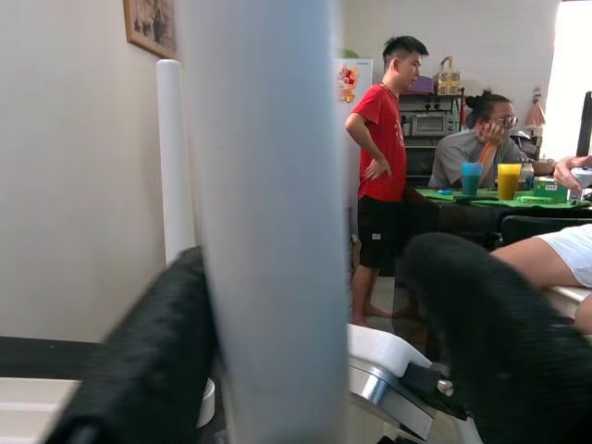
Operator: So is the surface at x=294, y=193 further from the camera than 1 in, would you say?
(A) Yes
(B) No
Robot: A
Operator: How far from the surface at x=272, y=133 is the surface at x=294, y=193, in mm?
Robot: 11 mm
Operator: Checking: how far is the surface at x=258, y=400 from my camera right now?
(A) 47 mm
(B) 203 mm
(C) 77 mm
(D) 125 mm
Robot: C
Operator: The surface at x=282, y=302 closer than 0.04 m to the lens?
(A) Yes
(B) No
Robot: B
